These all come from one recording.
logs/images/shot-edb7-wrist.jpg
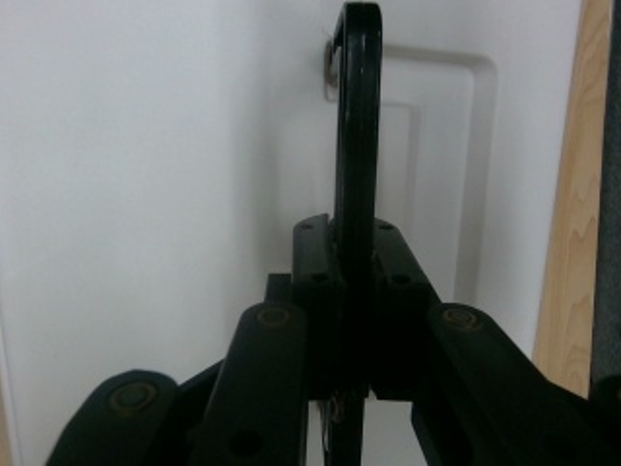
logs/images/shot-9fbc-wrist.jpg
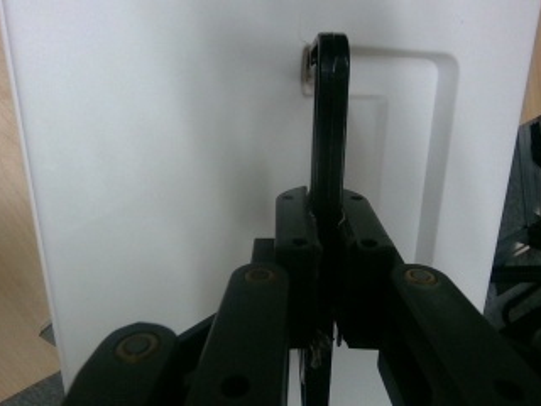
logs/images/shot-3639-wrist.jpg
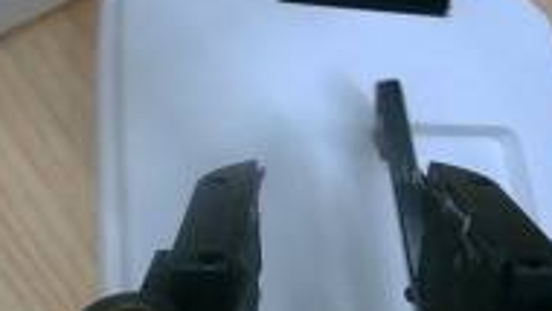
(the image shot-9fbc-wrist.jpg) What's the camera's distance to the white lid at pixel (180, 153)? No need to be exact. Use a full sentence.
The distance between the lens and the white lid at pixel (180, 153) is 19 cm.

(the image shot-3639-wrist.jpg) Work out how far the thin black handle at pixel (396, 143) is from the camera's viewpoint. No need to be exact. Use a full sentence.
The thin black handle at pixel (396, 143) sits 18 cm from the camera.

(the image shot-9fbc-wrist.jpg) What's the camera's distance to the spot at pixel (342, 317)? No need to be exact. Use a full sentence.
The spot at pixel (342, 317) appears at a camera distance of 8 cm.

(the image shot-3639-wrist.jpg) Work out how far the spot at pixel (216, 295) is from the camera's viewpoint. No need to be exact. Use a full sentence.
The estimated depth of the spot at pixel (216, 295) from the camera is 7 cm.

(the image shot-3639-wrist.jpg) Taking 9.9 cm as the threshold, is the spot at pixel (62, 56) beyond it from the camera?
yes

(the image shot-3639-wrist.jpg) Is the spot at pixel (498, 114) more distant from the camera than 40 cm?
no

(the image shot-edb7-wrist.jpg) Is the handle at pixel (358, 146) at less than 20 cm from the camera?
yes

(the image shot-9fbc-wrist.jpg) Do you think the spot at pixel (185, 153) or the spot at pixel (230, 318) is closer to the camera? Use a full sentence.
Looking at the spot at pixel (185, 153) and the spot at pixel (230, 318), the camera sits closer to the spot at pixel (230, 318).

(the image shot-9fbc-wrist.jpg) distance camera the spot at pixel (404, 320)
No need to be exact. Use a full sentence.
The spot at pixel (404, 320) sits 7 cm from the camera.

